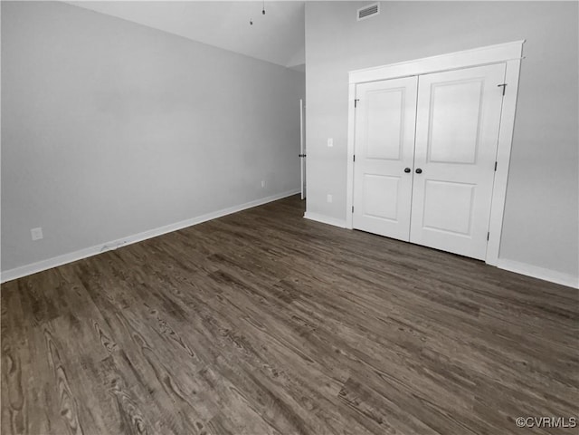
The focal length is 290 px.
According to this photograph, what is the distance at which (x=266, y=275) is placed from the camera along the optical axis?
2.96m

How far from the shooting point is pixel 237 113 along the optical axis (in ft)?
16.7

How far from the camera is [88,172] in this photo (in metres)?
3.46

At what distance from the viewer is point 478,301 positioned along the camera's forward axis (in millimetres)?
2445

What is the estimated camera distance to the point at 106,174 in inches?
143

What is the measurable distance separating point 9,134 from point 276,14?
145 inches

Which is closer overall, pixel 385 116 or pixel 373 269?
pixel 373 269

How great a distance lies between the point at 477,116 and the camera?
115 inches

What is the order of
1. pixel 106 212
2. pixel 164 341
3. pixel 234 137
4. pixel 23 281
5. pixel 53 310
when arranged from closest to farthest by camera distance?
pixel 164 341 → pixel 53 310 → pixel 23 281 → pixel 106 212 → pixel 234 137

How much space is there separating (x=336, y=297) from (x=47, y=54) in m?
3.85

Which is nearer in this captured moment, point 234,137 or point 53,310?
point 53,310

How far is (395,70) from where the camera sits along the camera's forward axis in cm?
339

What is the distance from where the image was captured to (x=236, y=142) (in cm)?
518

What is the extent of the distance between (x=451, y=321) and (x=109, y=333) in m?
2.59

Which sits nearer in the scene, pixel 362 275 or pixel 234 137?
pixel 362 275

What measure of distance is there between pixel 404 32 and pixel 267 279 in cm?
313

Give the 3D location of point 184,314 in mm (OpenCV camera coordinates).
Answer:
(-865, 798, 2361)

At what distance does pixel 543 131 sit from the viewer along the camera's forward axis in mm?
2594

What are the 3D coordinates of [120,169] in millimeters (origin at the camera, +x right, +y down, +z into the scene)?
(-2202, -620, 3754)

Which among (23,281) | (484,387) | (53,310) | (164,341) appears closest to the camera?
(484,387)

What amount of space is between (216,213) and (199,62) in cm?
238

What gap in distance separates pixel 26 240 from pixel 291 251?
9.50ft

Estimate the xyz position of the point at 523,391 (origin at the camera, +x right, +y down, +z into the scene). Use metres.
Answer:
(1.30, 0.97, 1.60)
